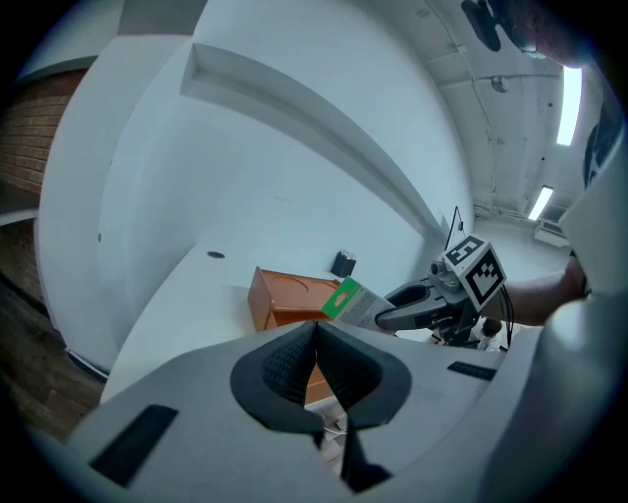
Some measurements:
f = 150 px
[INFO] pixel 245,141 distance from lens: 546 millimetres
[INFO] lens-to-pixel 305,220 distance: 798 millimetres
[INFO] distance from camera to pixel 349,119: 584 millimetres
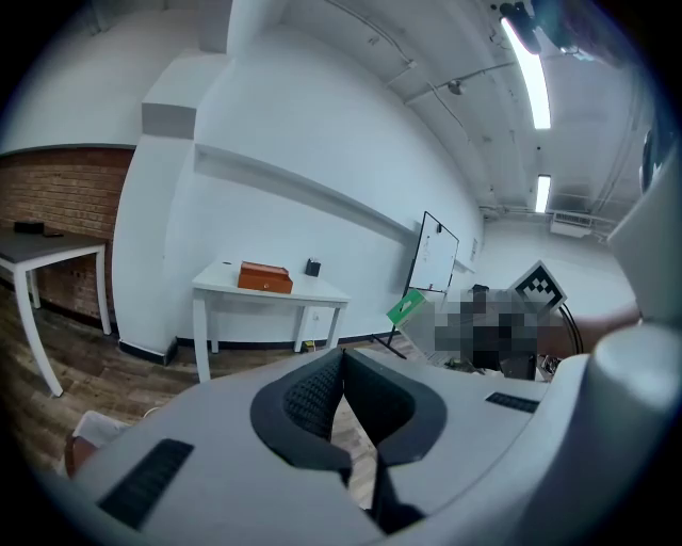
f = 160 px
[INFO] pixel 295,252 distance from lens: 1448 millimetres
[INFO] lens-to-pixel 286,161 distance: 1081 millimetres
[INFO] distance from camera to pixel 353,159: 1389 millimetres
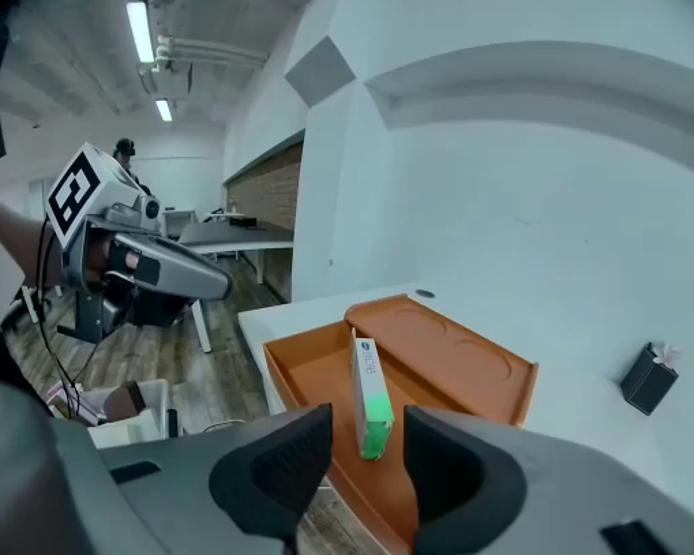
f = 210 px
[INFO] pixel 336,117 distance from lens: 839 millimetres
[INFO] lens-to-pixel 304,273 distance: 1205 millimetres
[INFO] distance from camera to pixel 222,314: 1928 millimetres
